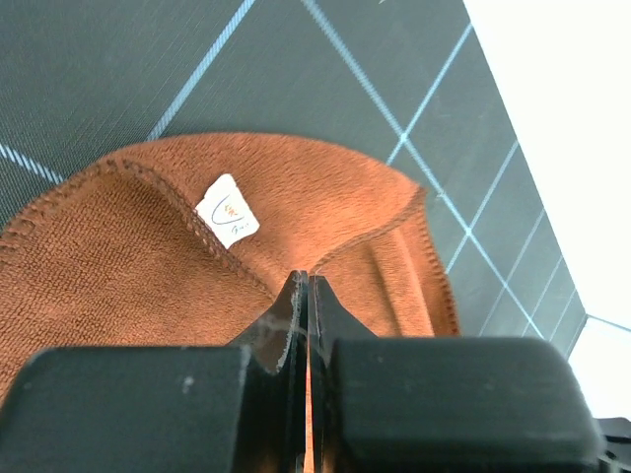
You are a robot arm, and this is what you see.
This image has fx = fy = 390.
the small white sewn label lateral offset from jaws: 30 millimeters left
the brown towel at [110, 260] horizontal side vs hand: left
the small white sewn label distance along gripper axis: 16 millimeters
